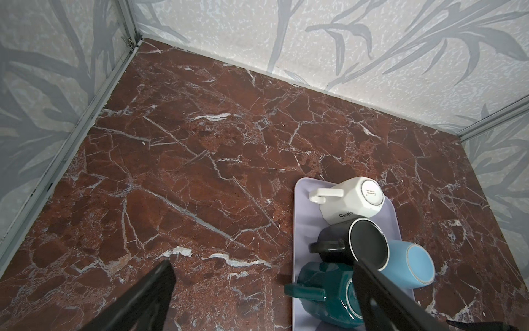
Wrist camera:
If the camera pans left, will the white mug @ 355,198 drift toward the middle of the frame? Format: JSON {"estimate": "no"}
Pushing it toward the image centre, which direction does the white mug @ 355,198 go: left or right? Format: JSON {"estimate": "left"}
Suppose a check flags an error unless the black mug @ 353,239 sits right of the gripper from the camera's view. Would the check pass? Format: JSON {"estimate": "yes"}
